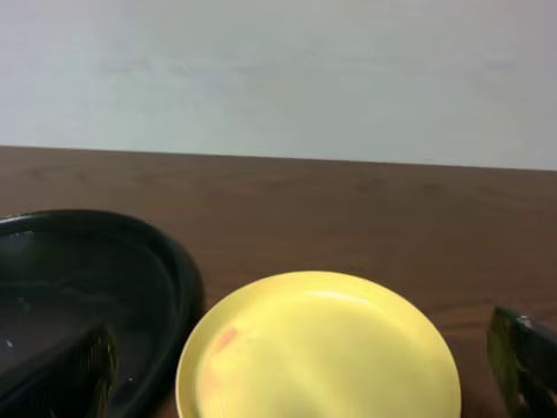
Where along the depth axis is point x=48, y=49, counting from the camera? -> About 0.619 m.
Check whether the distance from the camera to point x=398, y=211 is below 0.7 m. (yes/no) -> Yes.
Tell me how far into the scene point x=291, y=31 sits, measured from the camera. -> About 0.537 m.
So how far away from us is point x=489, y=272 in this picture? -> About 0.368 m.
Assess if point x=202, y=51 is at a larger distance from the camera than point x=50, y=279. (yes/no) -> Yes.
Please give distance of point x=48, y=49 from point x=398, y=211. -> About 0.608 m.
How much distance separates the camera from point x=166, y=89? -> About 0.615 m.
